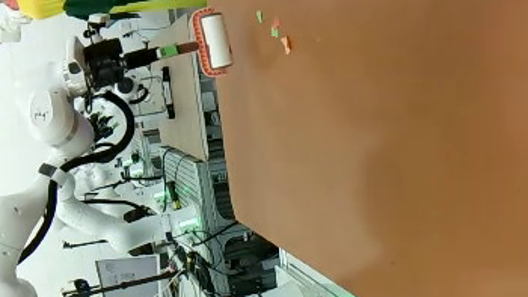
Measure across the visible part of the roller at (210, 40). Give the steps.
True size ≈ 13.3 cm
Edge pixels: (203, 9), (219, 74)
Apparent size = √((219 − 203)² + (74 − 9)²) = 67 px
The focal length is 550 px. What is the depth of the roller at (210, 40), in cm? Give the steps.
Depth = focal length × true size ÷ apparent size = 550 × 13.3 ÷ 67 = 109.2 cm
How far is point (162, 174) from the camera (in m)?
3.267
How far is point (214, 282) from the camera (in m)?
2.456
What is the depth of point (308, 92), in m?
0.843
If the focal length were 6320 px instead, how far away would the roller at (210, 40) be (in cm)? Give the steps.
Depth = focal length × true size ÷ apparent size = 6320 × 13.3 ÷ 67 = 1254.6 cm
